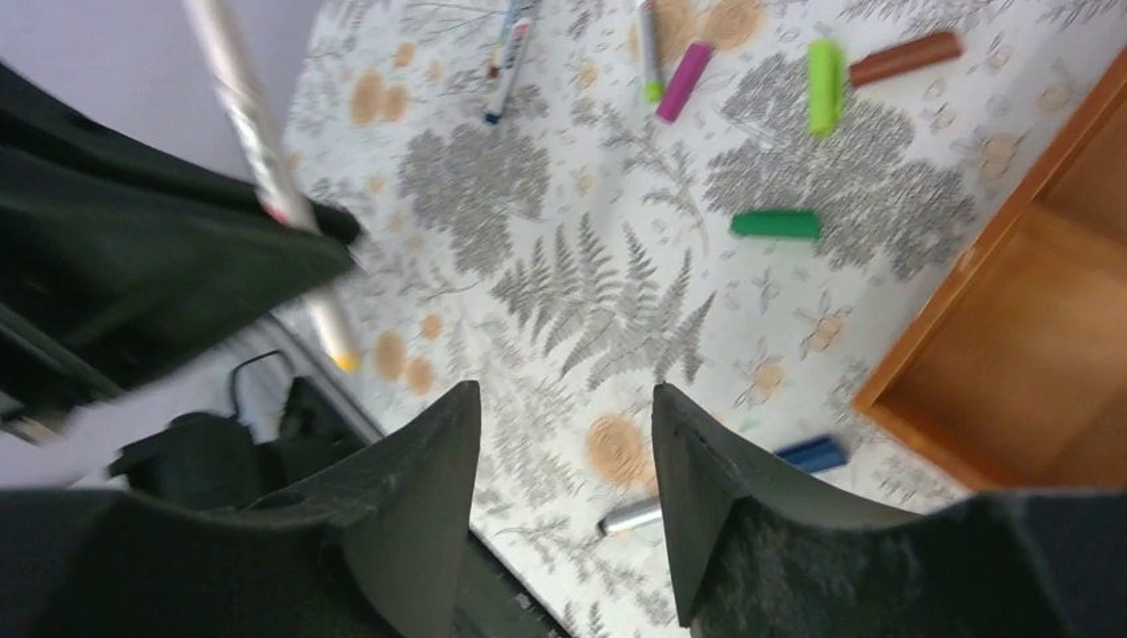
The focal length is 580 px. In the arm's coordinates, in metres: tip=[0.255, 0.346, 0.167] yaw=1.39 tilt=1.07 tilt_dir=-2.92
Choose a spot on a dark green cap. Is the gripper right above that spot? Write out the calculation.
Dark green cap: pixel (775, 225)
Going straight down, the gripper lands at: (767, 375)
Offset right in the image ~ 0.009 m
Offset up in the image ~ 0.072 m
Image right, in the arm's axes = (cos(yaw), sin(yaw)) = (cos(1.39), sin(1.39)) = (0.180, 0.984)
Image up, in the arm's axes = (-sin(yaw), cos(yaw)) = (-0.984, 0.180)
Move = offset right * image right + offset up * image up = 0.009 * (0.180, 0.984) + 0.072 * (-0.984, 0.180) = (-0.069, 0.022) m
Target = tip + move = (0.255, 0.346) + (-0.069, 0.022) = (0.186, 0.368) m
Length of the move = sqrt((-0.069)**2 + 0.022**2) = 0.072 m
Lined up (within 0.02 m)? 0.072 >= 0.02, so no
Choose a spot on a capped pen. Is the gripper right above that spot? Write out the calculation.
Capped pen: pixel (631, 516)
Going straight down, the gripper lands at: (767, 375)
Offset right in the image ~ -0.072 m
Offset up in the image ~ -0.077 m
Image right, in the arm's axes = (cos(yaw), sin(yaw)) = (cos(1.39), sin(1.39)) = (0.180, 0.984)
Image up, in the arm's axes = (-sin(yaw), cos(yaw)) = (-0.984, 0.180)
Move = offset right * image right + offset up * image up = -0.072 * (0.180, 0.984) + (-0.077) * (-0.984, 0.180) = (0.063, -0.085) m
Target = tip + move = (0.255, 0.346) + (0.063, -0.085) = (0.318, 0.261) m
Length of the move = sqrt(0.063**2 + (-0.085)**2) = 0.106 m
Lined up (within 0.02 m)? 0.106 >= 0.02, so no
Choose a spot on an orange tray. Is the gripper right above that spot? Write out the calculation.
Orange tray: pixel (1024, 332)
Going straight down, the gripper lands at: (767, 375)
Offset right in the image ~ 0.100 m
Offset up in the image ~ 0.018 m
Image right, in the arm's axes = (cos(yaw), sin(yaw)) = (cos(1.39), sin(1.39)) = (0.180, 0.984)
Image up, in the arm's axes = (-sin(yaw), cos(yaw)) = (-0.984, 0.180)
Move = offset right * image right + offset up * image up = 0.100 * (0.180, 0.984) + 0.018 * (-0.984, 0.180) = (0.000, 0.102) m
Target = tip + move = (0.255, 0.346) + (0.000, 0.102) = (0.255, 0.448) m
Length of the move = sqrt(0.000**2 + 0.102**2) = 0.102 m
Lined up (within 0.02 m)? 0.102 >= 0.02, so no
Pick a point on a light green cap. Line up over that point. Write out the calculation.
Light green cap: pixel (823, 85)
Going straight down, the gripper lands at: (767, 375)
Offset right in the image ~ 0.033 m
Offset up in the image ~ 0.133 m
Image right, in the arm's axes = (cos(yaw), sin(yaw)) = (cos(1.39), sin(1.39)) = (0.180, 0.984)
Image up, in the arm's axes = (-sin(yaw), cos(yaw)) = (-0.984, 0.180)
Move = offset right * image right + offset up * image up = 0.033 * (0.180, 0.984) + 0.133 * (-0.984, 0.180) = (-0.125, 0.056) m
Target = tip + move = (0.255, 0.346) + (-0.125, 0.056) = (0.130, 0.402) m
Length of the move = sqrt((-0.125)**2 + 0.056**2) = 0.137 m
Already lined up (within 0.02 m)? 0.137 >= 0.02, so no
